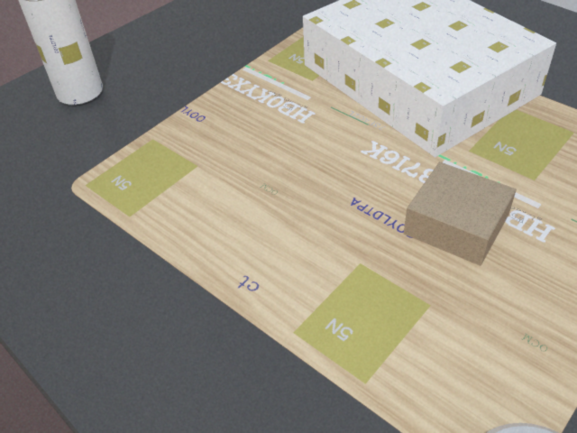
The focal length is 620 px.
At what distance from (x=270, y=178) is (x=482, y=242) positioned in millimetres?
212

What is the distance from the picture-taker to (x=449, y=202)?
0.527m

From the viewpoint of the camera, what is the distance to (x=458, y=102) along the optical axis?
58.2cm

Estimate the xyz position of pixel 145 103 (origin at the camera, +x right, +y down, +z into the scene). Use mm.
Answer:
(-161, -128, 704)

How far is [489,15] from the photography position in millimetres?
671

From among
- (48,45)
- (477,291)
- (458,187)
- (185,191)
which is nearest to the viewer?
(477,291)

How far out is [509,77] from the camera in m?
0.613

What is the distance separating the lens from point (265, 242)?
553mm

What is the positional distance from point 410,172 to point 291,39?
275mm

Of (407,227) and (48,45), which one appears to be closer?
(407,227)

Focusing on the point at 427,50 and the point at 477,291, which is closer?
the point at 477,291

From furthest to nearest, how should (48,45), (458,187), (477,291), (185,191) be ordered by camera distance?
(48,45) > (185,191) > (458,187) > (477,291)

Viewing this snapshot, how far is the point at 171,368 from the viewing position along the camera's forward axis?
0.472 metres

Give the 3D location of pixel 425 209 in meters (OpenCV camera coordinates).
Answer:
(0.115, -0.006, 0.522)

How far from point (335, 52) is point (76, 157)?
0.971 ft

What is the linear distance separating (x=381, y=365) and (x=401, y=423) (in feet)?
0.151

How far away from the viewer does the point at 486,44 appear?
0.633 meters

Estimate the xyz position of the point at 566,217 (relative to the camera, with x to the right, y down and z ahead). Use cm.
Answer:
(24.7, 0.1, 55.4)

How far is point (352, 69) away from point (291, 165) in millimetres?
130

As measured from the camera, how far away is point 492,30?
2.136ft

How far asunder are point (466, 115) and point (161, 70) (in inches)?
14.27

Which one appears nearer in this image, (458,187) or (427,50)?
(458,187)

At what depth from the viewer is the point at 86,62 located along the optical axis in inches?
26.68
